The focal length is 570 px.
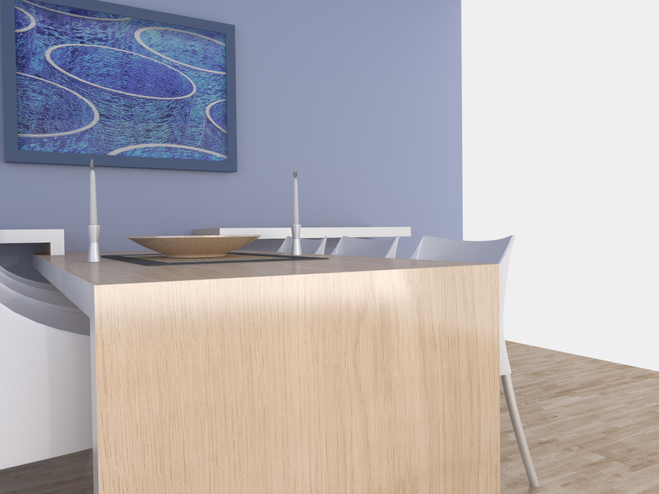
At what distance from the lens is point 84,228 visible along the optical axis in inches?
125

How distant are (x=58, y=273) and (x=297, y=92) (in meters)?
2.51

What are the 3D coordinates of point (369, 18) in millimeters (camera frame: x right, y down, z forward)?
(289, -1636, 4094)

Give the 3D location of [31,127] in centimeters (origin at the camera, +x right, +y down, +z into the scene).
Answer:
(-155, -62, 297)

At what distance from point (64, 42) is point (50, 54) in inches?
3.9

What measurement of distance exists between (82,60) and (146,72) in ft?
1.11

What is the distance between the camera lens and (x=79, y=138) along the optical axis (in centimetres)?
309

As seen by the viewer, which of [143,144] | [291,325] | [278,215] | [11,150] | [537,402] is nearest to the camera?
[291,325]

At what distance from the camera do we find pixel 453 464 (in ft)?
4.74

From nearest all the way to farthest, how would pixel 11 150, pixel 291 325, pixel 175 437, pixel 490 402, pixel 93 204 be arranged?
1. pixel 175 437
2. pixel 291 325
3. pixel 490 402
4. pixel 93 204
5. pixel 11 150

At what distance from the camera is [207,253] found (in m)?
2.08

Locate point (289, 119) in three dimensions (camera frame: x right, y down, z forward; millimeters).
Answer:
(-263, -844, 3789)

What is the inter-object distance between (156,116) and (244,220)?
0.82 metres

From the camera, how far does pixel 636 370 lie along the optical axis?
3.25 metres

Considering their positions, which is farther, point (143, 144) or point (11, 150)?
point (143, 144)

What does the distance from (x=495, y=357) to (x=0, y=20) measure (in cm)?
297

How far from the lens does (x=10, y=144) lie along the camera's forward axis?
292 centimetres

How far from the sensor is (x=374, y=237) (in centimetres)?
414

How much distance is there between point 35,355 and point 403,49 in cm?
373

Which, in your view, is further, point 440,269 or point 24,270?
point 24,270

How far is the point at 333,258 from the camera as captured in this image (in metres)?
1.93

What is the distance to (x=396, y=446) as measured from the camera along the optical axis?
135cm
